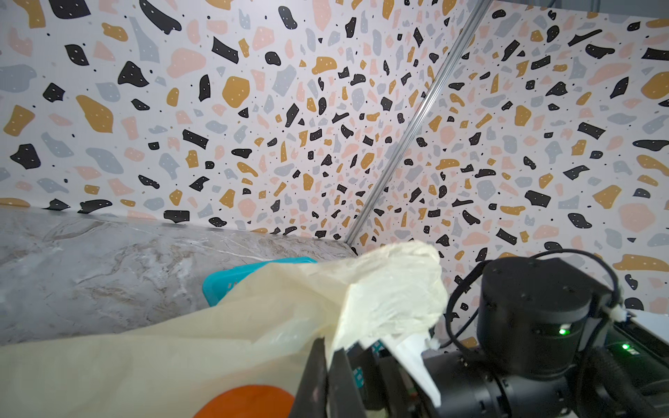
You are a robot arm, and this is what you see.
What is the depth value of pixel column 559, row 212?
It's 63.3 cm away.
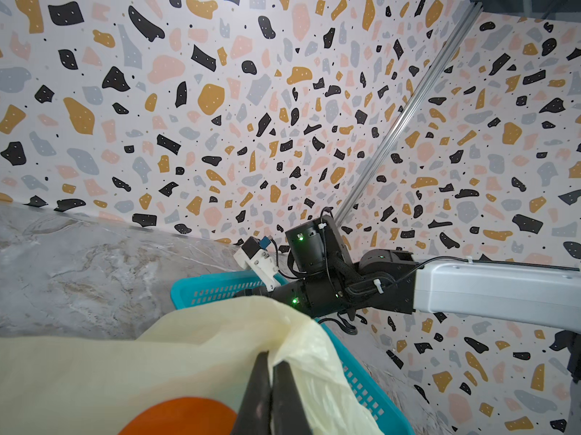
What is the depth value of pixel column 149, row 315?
It's 39.2 cm away.
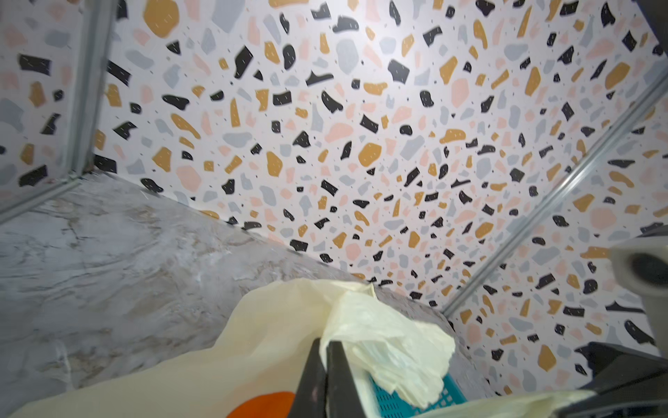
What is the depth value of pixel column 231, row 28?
It's 46.2 cm away.
